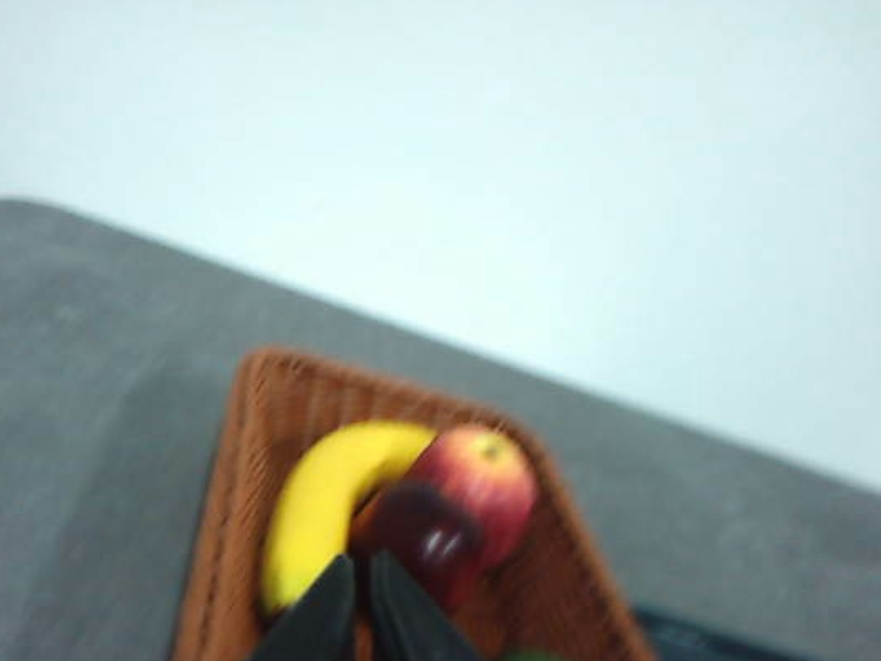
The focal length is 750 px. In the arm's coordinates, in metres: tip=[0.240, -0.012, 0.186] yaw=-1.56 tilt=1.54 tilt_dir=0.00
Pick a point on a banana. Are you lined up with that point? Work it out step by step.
Banana: pixel (327, 502)
Where the gripper would land if lowered straight down: below the picture
Offset right in the picture ~ 0.017 m
Offset up in the picture ~ 0.212 m
Picture right, in the arm's axes = (cos(yaw), sin(yaw)) = (cos(-1.56), sin(-1.56)) = (0.011, -1.000)
Picture up, in the arm's axes = (-sin(yaw), cos(yaw)) = (1.000, 0.011)
Move = offset right * picture right + offset up * picture up = 0.017 * (0.011, -1.000) + 0.212 * (1.000, 0.011) = (0.212, -0.015) m
Target = tip + move = (0.240, -0.012) + (0.212, -0.015) = (0.452, -0.027) m
Distance to move = sqrt(0.212**2 + (-0.015)**2) = 0.213 m
Lined up (within 0.02 m)? 0.213 >= 0.02, so no
